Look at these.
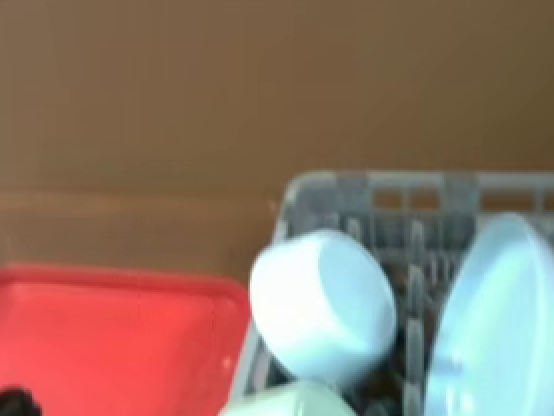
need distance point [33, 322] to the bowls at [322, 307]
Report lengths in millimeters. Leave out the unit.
318
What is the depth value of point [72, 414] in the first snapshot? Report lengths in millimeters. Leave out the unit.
537
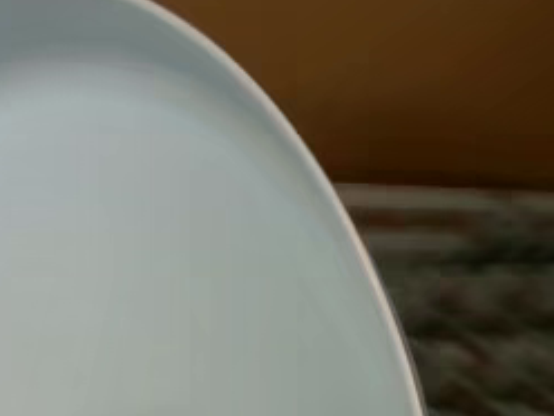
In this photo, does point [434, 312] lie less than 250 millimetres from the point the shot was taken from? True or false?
False.
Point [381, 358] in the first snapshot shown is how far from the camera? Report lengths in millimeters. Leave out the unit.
455
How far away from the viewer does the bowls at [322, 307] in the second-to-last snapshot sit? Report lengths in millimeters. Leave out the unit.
433
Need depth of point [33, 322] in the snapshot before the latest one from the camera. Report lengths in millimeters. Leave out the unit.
624
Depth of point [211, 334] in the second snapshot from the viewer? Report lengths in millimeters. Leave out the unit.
134
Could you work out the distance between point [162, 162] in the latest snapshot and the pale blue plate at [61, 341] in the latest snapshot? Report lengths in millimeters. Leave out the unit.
41
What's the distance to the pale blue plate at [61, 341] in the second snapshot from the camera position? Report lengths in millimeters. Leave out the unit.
153
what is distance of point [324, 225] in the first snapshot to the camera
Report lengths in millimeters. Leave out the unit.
580
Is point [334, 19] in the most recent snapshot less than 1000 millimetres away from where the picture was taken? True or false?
True.
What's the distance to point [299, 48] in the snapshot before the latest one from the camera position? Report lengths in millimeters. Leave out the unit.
611
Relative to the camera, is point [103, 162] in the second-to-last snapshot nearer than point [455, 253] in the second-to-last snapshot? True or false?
False.
